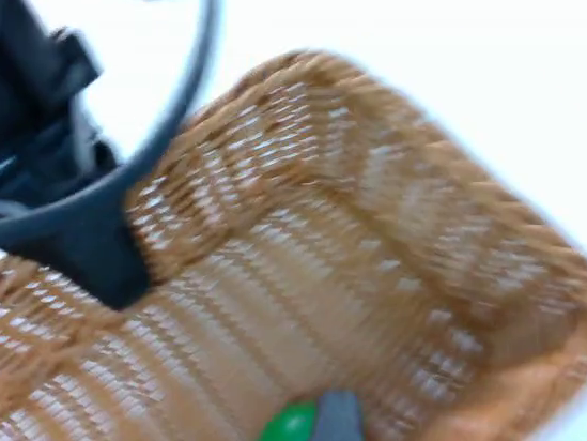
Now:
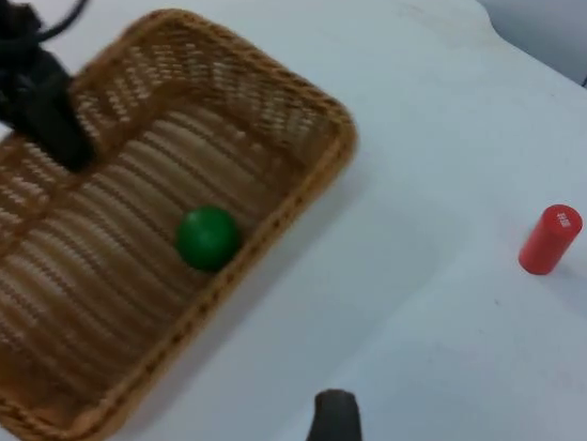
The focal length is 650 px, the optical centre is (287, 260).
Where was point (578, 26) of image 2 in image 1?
out of view
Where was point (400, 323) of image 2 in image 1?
out of view
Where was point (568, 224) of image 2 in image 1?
out of view
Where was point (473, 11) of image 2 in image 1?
out of view
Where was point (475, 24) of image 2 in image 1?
out of view
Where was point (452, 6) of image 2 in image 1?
out of view
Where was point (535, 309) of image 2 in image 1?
out of view
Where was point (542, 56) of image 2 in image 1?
out of view
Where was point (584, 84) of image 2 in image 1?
out of view
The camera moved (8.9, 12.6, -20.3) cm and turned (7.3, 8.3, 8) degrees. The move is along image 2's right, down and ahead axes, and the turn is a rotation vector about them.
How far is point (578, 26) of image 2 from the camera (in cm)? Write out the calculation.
Match in image 1: out of view, so can't triangulate
Depth ≈ 64.9 cm
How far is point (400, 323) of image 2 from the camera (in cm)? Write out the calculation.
Match in image 1: out of view, so can't triangulate
Depth ≈ 50.4 cm
